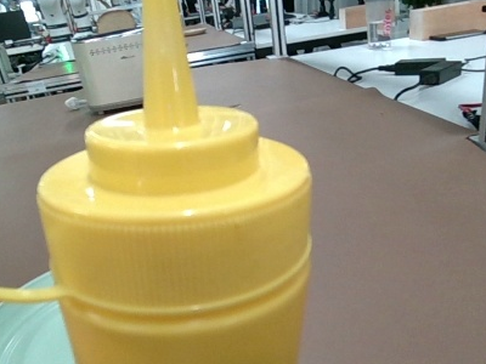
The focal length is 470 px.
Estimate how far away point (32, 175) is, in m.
0.79
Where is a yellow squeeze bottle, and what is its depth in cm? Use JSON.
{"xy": [176, 221], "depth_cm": 8.4}
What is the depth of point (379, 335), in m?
0.32
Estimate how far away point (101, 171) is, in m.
0.09
